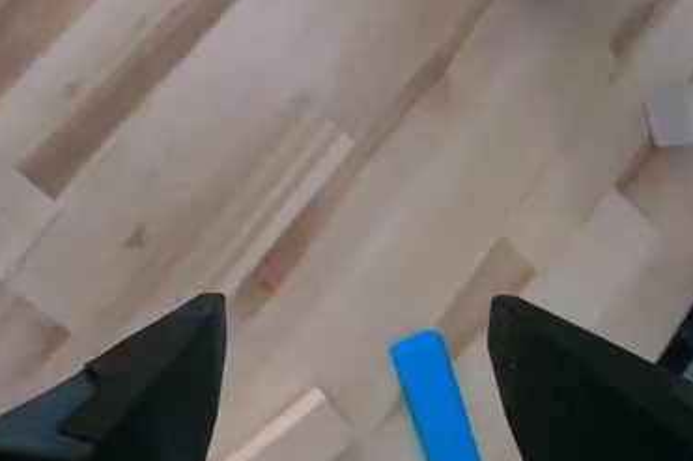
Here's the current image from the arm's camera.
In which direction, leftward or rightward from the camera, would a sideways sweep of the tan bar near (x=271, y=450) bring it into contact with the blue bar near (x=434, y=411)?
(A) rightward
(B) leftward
A
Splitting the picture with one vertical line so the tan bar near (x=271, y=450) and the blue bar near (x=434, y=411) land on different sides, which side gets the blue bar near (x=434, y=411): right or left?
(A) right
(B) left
A
